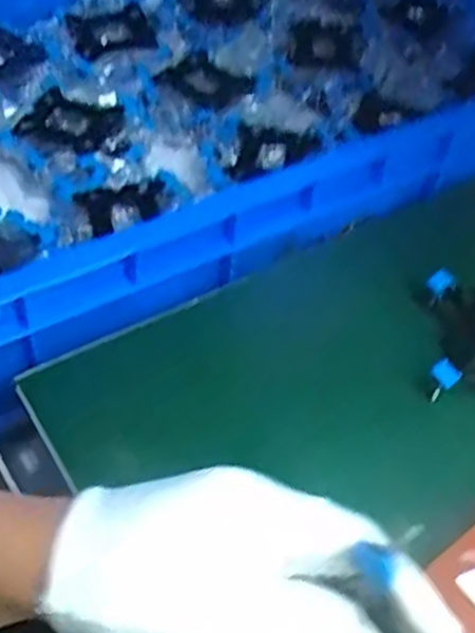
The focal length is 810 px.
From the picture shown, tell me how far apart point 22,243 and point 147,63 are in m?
0.225

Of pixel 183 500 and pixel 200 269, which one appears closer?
pixel 183 500

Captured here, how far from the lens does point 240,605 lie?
0.282 meters

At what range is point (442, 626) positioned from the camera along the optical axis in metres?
0.269

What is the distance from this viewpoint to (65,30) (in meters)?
0.729

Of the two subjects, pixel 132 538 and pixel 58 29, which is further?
pixel 58 29

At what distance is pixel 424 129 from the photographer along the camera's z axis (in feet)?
1.897

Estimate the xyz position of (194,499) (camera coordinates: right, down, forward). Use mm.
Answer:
(-16, 68, 297)

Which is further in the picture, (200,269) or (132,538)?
(200,269)

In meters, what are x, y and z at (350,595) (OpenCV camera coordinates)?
(0.039, 0.097, 0.281)

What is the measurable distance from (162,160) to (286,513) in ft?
1.355

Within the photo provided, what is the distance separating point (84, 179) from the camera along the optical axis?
62.8cm

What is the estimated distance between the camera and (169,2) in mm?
772

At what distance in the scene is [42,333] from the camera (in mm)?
501

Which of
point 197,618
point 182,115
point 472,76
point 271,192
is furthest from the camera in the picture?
point 472,76

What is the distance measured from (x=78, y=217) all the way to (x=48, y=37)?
0.688ft

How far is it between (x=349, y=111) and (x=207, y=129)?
126 mm

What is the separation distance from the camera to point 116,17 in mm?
753

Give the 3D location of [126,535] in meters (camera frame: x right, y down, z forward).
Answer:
(-0.040, 0.079, 0.289)

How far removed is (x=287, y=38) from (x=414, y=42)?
0.397ft

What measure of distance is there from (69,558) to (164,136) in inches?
18.12

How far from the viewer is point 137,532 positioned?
0.951ft

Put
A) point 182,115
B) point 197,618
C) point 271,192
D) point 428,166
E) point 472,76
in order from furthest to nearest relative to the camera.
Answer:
point 472,76 → point 182,115 → point 428,166 → point 271,192 → point 197,618
